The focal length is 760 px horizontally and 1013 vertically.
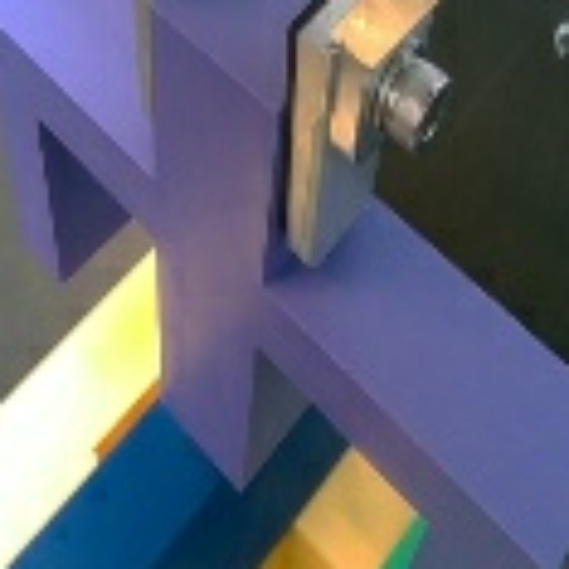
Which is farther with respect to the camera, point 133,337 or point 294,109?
point 133,337

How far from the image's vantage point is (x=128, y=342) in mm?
280

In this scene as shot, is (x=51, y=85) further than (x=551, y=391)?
Yes

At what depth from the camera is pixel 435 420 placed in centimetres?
13.6

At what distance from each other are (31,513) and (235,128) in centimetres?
15.9

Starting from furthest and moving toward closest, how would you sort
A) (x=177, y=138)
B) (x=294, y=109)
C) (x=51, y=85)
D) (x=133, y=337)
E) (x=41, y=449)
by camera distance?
(x=133, y=337), (x=41, y=449), (x=51, y=85), (x=177, y=138), (x=294, y=109)

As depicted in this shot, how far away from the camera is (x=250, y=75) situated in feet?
0.407

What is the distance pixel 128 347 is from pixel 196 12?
0.163 meters

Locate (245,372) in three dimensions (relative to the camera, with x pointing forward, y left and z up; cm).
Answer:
(16.5, 0.9, -1.4)

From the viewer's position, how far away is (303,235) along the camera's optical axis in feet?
0.436

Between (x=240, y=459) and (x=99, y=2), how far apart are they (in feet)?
0.295

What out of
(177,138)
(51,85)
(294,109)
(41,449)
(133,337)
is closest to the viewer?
(294,109)

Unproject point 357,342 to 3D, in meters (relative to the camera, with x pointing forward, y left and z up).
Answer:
(0.142, -0.013, -0.008)

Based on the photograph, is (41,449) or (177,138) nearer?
(177,138)

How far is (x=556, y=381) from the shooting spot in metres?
0.142

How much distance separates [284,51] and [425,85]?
0.087 feet

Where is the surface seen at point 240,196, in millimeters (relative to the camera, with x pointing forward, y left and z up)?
(137, 8, 12)

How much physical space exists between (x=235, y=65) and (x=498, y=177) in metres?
0.196

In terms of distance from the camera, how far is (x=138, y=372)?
0.900ft

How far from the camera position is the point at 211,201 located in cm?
14.4

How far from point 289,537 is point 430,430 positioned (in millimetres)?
133

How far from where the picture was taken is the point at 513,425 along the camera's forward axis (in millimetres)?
137

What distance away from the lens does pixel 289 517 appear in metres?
0.251
